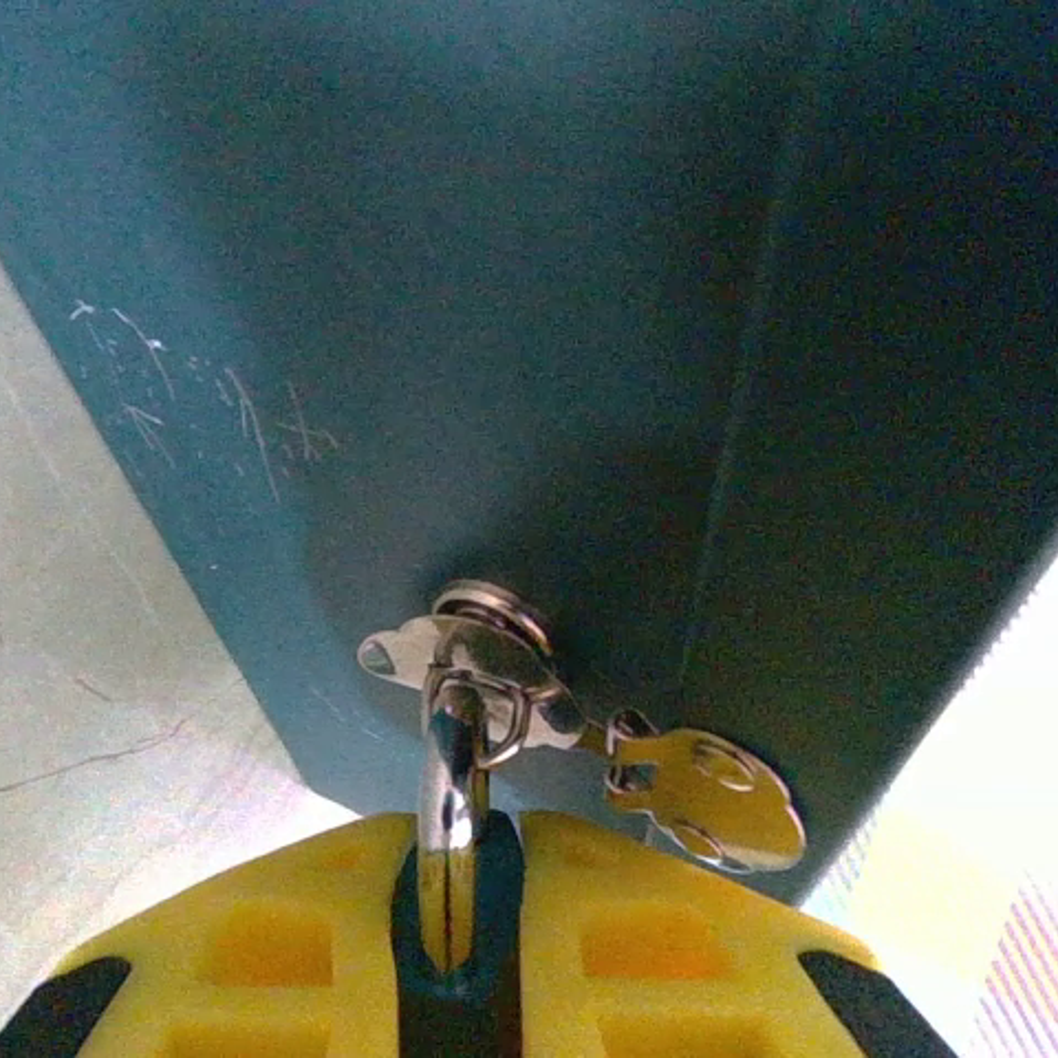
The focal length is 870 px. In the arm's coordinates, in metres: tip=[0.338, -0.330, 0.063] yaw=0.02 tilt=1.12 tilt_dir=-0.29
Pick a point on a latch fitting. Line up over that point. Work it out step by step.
Latch fitting: at (474, 649)
Going straight down, the gripper lands at: (155, 717)
Offset right in the image: about 0.005 m
Offset up in the image: about 0.029 m
Image right, in the arm's axes = (cos(yaw), sin(yaw)) = (cos(0.02), sin(0.02)) = (1.000, 0.020)
Image up, in the arm's axes = (-sin(yaw), cos(yaw)) = (-0.020, 1.000)
Move = offset right * image right + offset up * image up = 0.005 * (1.000, 0.020) + 0.029 * (-0.020, 1.000) = (0.004, 0.029) m
Goal = tip + move = (0.338, -0.330) + (0.004, 0.029) = (0.342, -0.301) m
Distance to move = sqrt(0.004^2 + 0.029^2) = 0.029 m
Lined up before moving (within 0.02 m)? 0.029 >= 0.02, so no
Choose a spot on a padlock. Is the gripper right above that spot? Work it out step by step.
Padlock: at (452, 805)
Going straight down, the gripper lands at: (155, 717)
Offset right in the image: about -0.008 m (measured in the arm's xy plane; from this camera angle, the point appears right of the landing spot)
Offset up in the image: about 0.024 m (measured in the arm's xy plane; from this camera angle, the point appears below the landing spot)
Image right, in the arm's axes = (cos(yaw), sin(yaw)) = (cos(0.02), sin(0.02)) = (1.000, 0.020)
Image up, in the arm's axes = (-sin(yaw), cos(yaw)) = (-0.020, 1.000)
Move = offset right * image right + offset up * image up = -0.008 * (1.000, 0.020) + 0.024 * (-0.020, 1.000) = (-0.008, 0.024) m
Goal = tip + move = (0.338, -0.330) + (-0.008, 0.024) = (0.330, -0.306) m
Distance to move = sqrt((-0.008)^2 + 0.024^2) = 0.025 m
Lined up (within 0.02 m)? 0.025 >= 0.02, so no
